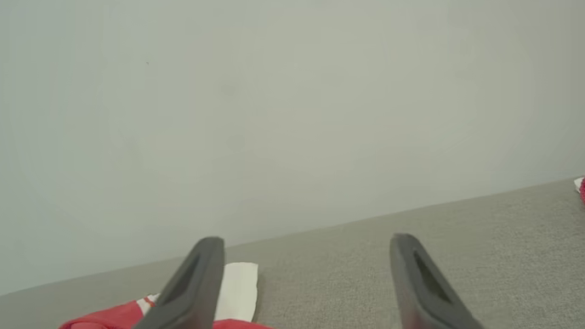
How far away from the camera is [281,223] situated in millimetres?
676

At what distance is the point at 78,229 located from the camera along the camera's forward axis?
0.760m

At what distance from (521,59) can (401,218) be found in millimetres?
282

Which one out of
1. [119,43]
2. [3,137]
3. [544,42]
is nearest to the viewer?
[544,42]

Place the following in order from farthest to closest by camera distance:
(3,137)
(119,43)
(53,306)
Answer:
1. (3,137)
2. (119,43)
3. (53,306)

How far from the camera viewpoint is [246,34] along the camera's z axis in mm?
613

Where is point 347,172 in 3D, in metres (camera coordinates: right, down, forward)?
(0.083, 0.011, 0.632)

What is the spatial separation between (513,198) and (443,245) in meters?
0.120

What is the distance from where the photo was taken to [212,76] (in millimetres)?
638

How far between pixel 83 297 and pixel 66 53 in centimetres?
38.4

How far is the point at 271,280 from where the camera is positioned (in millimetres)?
388

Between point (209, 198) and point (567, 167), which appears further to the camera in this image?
point (209, 198)

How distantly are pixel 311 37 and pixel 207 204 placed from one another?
305 millimetres

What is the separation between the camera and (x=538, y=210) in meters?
0.376

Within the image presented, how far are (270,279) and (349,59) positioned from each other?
0.337 metres

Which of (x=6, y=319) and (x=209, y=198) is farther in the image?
(x=209, y=198)

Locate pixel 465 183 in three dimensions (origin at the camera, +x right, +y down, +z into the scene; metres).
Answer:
(0.255, 0.026, 0.599)

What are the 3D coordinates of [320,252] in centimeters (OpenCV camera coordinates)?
(2.8, 8.9, 42.1)

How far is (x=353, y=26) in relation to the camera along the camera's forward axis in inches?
22.90

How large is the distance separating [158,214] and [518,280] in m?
0.588

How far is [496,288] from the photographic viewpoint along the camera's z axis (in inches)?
11.04

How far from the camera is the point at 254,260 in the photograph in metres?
0.444

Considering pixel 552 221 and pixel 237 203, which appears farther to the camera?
pixel 237 203
